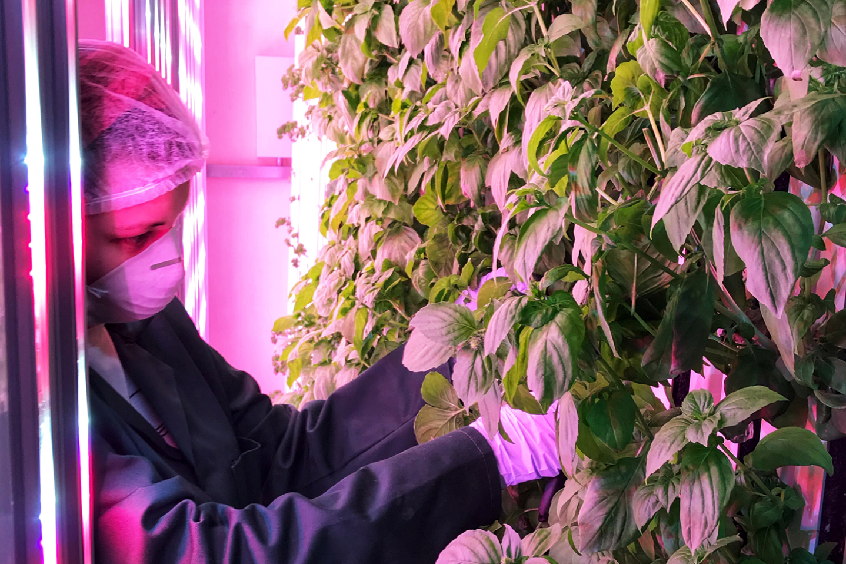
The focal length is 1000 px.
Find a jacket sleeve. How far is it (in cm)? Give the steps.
Position in the image: (297, 521)
Edges: (98, 528), (498, 498)
Span in the image = √((498 - 98)² + (528 - 498)²) = 401 px
Real span ≈ 38.4 cm
Distance = focal length × real span / span in the image = 1000 × 38.4 / 401 = 95.8 cm
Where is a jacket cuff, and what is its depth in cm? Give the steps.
Position in the image: (488, 468)
Edges: (471, 427), (501, 511)
Span in the image = √((501 - 471)² + (511 - 427)²) = 89 px
Real span ≈ 9.1 cm
Distance = focal length × real span / span in the image = 1000 × 9.1 / 89 = 102.2 cm
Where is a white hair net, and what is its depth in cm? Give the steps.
Position in the image: (132, 130)
Edges: (106, 42), (150, 198)
Span in the image = √((150 - 106)² + (198 - 42)²) = 162 px
Real span ≈ 15.4 cm
Distance = focal length × real span / span in the image = 1000 × 15.4 / 162 = 95.1 cm
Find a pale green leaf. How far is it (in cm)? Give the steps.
Position in the image: (772, 244)
Edges: (770, 193), (776, 316)
Span in the image = √((776 - 770)² + (316 - 193)²) = 123 px
Real span ≈ 7.8 cm
Distance = focal length × real span / span in the image = 1000 × 7.8 / 123 = 63.4 cm
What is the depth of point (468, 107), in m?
1.040
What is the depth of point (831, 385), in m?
0.753
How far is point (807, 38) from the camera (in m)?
0.643
